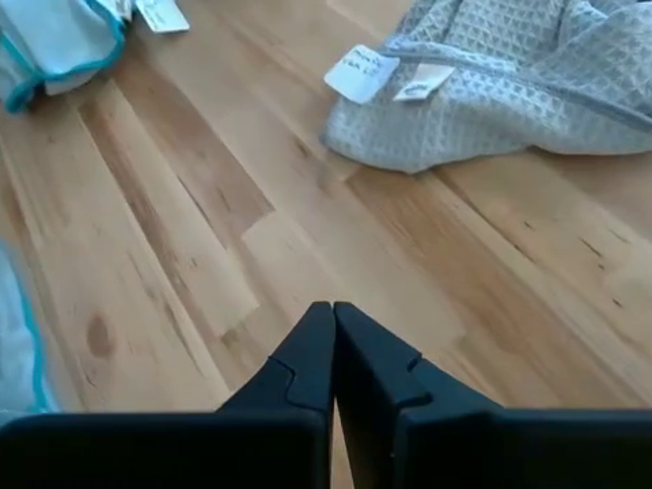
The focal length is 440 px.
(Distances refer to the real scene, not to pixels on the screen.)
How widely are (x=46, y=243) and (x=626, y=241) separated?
398 mm

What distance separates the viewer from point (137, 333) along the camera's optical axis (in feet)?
0.952

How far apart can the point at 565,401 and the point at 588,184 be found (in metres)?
0.115

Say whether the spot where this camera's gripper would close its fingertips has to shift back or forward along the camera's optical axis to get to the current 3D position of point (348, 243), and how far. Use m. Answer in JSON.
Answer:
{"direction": "forward", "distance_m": 0.163}

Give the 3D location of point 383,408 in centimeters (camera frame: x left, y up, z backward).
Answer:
(-0.8, -2.4, -6.5)

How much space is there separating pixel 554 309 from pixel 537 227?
4.5 cm

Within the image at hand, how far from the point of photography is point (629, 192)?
0.784ft

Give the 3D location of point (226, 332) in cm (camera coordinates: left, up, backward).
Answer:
(6.3, -5.5, -27.3)

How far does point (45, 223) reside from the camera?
35.5 centimetres

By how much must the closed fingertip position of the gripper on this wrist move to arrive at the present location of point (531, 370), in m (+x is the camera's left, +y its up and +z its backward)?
(-0.097, -0.043, -0.112)

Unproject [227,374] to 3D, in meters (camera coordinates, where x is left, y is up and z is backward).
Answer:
(0.060, -0.078, -0.262)

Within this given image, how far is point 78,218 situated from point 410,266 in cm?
26.9

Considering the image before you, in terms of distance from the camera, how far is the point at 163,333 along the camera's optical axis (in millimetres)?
285

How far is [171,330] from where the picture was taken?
284mm

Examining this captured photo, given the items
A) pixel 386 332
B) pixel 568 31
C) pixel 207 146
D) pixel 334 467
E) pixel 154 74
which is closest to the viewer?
pixel 386 332

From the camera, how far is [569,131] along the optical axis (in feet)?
0.756

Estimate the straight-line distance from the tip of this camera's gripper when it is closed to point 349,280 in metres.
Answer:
0.154

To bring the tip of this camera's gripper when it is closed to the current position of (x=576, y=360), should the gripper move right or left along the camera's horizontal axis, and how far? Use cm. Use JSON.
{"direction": "right", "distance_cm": 11.6}

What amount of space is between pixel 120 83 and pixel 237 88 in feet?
0.427

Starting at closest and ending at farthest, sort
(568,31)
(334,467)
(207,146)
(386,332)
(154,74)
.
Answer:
(386,332) < (334,467) < (568,31) < (207,146) < (154,74)

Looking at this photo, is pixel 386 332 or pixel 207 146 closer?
pixel 386 332

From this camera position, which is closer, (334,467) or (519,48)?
(334,467)

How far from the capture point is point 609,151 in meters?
0.230

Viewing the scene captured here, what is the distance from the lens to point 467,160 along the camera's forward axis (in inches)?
10.64

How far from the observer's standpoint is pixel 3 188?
1.274 feet

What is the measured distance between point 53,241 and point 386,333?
1.146ft

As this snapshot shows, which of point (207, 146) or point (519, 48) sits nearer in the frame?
point (519, 48)
